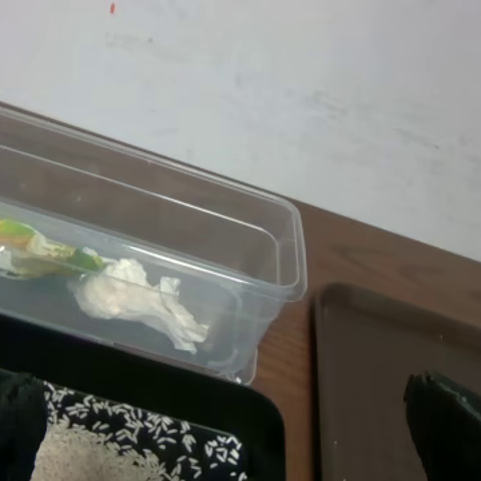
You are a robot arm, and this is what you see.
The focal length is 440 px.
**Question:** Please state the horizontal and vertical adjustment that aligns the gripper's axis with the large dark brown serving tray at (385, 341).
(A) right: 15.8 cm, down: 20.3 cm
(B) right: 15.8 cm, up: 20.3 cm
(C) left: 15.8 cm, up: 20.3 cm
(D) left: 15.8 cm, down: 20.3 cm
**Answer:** A

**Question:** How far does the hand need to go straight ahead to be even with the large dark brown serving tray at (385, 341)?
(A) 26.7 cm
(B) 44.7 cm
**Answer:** A

